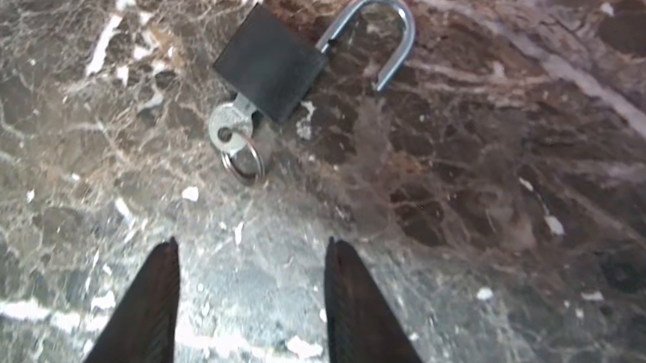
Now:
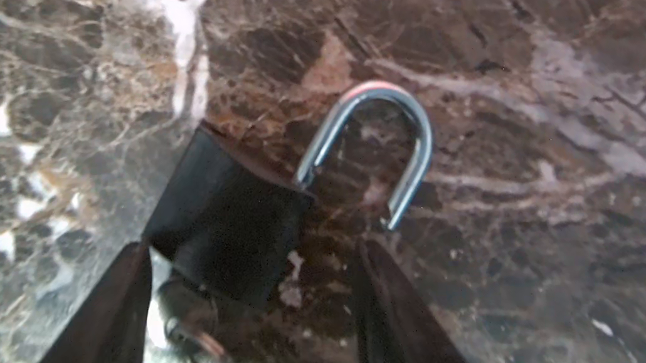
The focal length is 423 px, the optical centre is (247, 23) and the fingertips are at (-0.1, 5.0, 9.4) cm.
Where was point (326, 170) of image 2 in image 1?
[339, 51]
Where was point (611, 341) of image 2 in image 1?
[531, 194]
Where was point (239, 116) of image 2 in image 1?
[285, 8]
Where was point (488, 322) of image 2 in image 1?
[441, 168]
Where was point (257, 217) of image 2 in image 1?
[286, 60]
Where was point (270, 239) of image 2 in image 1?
[292, 76]
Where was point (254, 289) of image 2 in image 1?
[280, 110]
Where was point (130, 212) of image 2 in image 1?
[204, 63]
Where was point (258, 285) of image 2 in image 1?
[282, 108]
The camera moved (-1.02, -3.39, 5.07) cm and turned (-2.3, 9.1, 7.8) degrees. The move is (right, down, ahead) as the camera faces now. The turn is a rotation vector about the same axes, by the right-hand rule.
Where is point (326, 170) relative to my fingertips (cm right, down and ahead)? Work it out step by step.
In image 1: (339, 51)
Lens distortion: small
With the camera's turn undone = (339, 51) rotated by (2.3, -9.1, -7.8) degrees = (272, 26)
Parallax in y = 26 - 170 = -144 px
Pixels from centre = 26 - 23 = 3 px
Depth = (focal length · move down - pixels from centre · move ahead) / parallax = (423 · (-3.39) - 3 · 5.07) / (-144) = (-1433.97 - 15.21) / (-144) = -1449.18 / (-144) = 10.1 cm
Right of the camera ≈ 1.9 cm
Down from the camera ≈ 3.3 cm
Offset = (right, down, depth) - fingertips = (1.9, 3.3, 10.1) - (-0.1, 5.0, 9.4) = (2.0, -1.7, 0.7) cm
Between the fingers? maybe
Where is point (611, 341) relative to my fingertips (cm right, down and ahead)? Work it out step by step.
In image 1: (531, 194)
Lens distortion: small
With the camera's turn undone = (531, 194) rotated by (2.3, -9.1, -7.8) degrees = (456, 129)
Parallax in y = 129 - 341 = -212 px
Pixels from centre = 129 - 23 = 106 px
Depth = (focal length · move down - pixels from centre · move ahead) / parallax = (423 · (-3.39) - 106 · 5.07) / (-212) = (-1433.97 - 537.42) / (-212) = -1971.39 / (-212) = 9.3 cm
Right of the camera ≈ 8.1 cm
Down from the camera ≈ 6.6 cm
Offset = (right, down, depth) - fingertips = (8.1, 6.6, 9.3) - (-0.1, 5.0, 9.4) = (8.2, 1.6, -0.1) cm
Between the fingers? no
